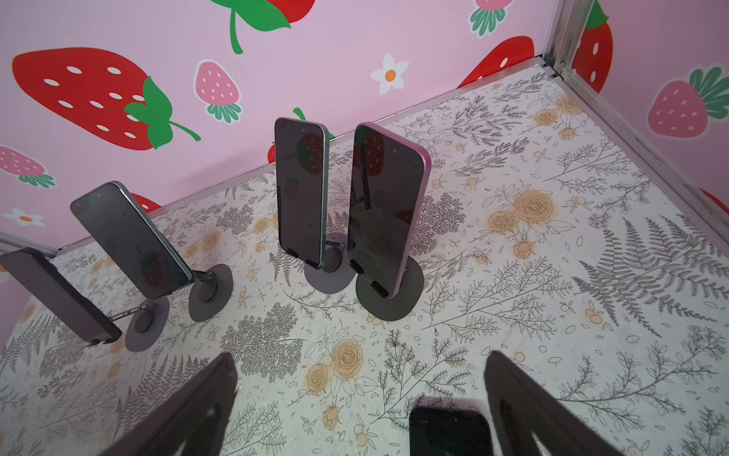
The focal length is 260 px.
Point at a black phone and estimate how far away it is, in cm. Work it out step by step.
Pixel: (302, 138)
Edges: (302, 120), (302, 260)
Size in pixels = 260 − 120 = 140 px
Actual size ≈ 14.5 cm
Depth = focal length × actual size ÷ size in pixels = 260 × 14.5 ÷ 140 = 26.9 cm
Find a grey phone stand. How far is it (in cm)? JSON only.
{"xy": [391, 309], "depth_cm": 30.7}
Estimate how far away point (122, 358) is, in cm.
40.6
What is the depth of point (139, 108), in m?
0.422
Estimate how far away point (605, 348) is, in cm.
23.1
